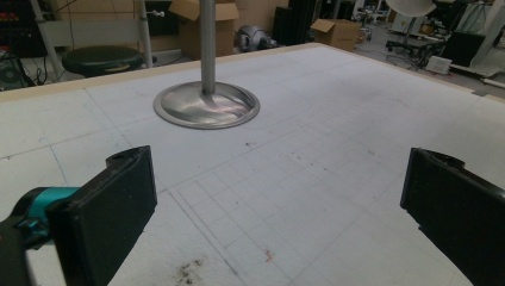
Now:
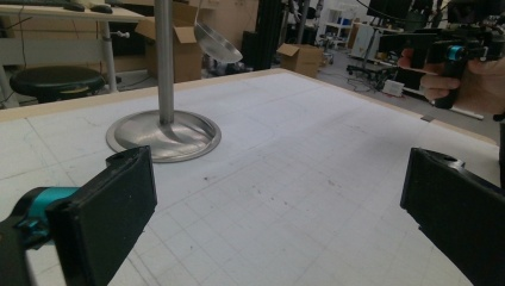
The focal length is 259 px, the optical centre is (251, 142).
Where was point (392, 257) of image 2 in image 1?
hidden
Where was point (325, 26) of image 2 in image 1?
[364, 0]
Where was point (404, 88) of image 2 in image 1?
[451, 65]
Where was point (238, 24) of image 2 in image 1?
[270, 1]
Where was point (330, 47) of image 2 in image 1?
[368, 21]
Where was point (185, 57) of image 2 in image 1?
[219, 34]
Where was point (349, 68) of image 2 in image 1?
[389, 44]
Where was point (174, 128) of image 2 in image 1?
[215, 98]
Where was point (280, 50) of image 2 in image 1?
[314, 26]
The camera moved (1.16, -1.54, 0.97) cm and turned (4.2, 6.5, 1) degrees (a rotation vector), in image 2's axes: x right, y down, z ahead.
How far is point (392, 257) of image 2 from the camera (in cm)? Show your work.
In image 1: hidden, so can't triangulate
Depth ≈ 22.3 cm
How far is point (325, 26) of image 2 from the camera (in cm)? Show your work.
In image 1: (364, 0)
Lens distortion: small
Without the rotation = (364, 0) rotated by (-4.2, -6.5, -1) degrees = (325, 27)
Disparity in y = 27 − 26 = 1 px, too small to triangulate
Depth ≈ 395.2 cm
